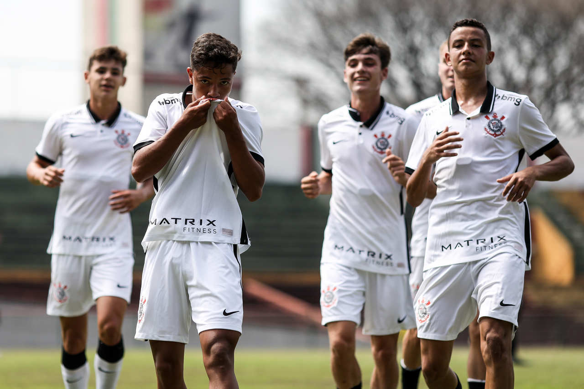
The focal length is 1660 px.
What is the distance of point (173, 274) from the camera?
9.67 metres

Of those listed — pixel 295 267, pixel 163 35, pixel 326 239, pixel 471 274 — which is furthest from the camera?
pixel 163 35

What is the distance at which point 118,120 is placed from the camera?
49.5 feet

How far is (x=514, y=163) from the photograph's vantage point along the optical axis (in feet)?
36.5

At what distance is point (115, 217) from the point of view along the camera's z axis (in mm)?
14727

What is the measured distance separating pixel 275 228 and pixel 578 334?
542 inches

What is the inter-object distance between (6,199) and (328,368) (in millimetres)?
30965

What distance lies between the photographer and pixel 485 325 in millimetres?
10437

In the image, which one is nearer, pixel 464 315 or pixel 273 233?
pixel 464 315

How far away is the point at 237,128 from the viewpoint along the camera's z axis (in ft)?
30.9

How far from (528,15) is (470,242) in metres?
43.6

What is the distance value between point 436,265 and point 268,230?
44.9m

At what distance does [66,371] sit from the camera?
14.4 metres

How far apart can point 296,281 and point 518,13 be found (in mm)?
11379

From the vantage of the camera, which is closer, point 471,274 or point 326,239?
point 471,274

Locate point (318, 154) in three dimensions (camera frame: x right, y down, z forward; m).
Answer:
(0.93, -1.42, 58.69)

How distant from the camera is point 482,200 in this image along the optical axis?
11.0 m

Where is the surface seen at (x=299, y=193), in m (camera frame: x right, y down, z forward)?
(0.27, -0.05, 59.16)

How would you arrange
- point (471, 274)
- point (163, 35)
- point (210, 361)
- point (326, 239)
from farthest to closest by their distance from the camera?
point (163, 35), point (326, 239), point (471, 274), point (210, 361)

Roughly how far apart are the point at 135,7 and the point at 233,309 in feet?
211

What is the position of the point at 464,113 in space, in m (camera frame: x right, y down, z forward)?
(1.19, -0.55, 11.42)

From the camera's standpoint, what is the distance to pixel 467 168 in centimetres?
1113

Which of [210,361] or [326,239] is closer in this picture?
[210,361]
